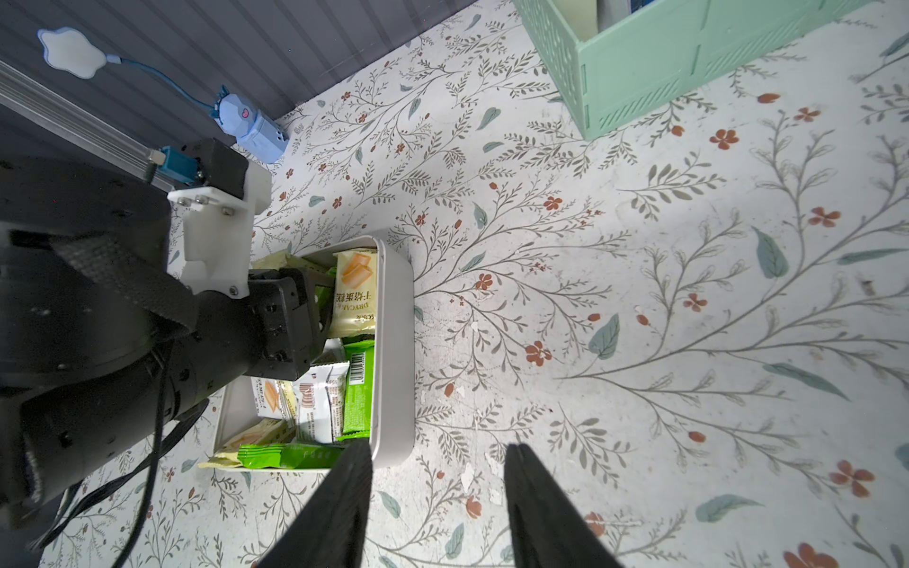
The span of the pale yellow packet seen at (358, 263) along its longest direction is 0.075 meters.
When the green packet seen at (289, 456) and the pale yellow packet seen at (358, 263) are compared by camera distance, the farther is the pale yellow packet.
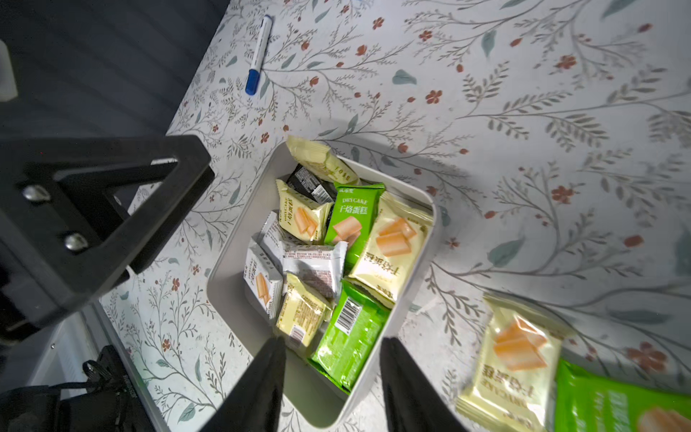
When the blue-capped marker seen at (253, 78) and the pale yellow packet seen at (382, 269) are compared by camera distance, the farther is the blue-capped marker.
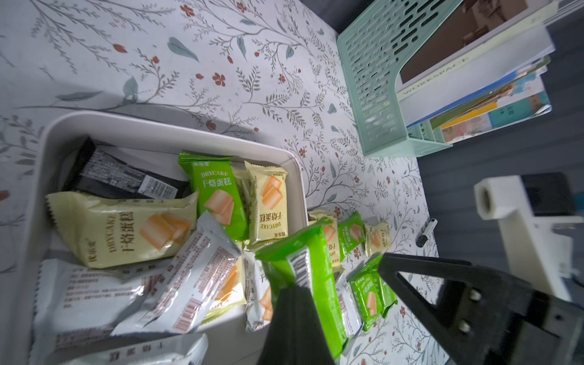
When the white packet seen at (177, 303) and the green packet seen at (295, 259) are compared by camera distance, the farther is the white packet.
